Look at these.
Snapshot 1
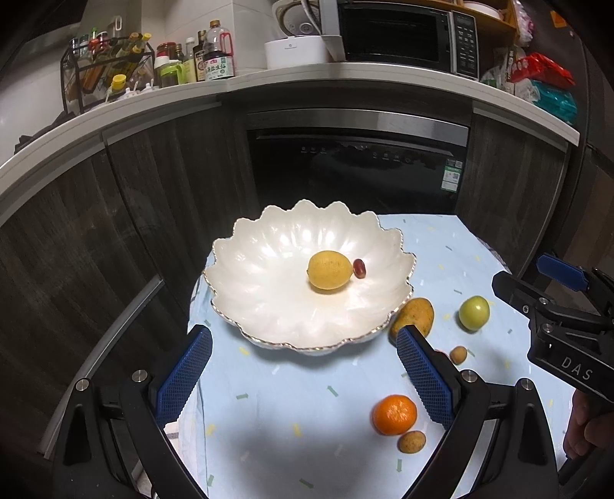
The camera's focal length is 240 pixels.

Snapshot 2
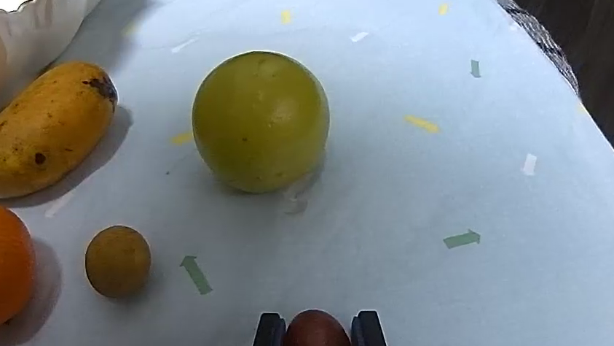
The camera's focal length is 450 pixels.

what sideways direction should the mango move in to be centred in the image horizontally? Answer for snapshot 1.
left
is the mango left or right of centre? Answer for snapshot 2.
left
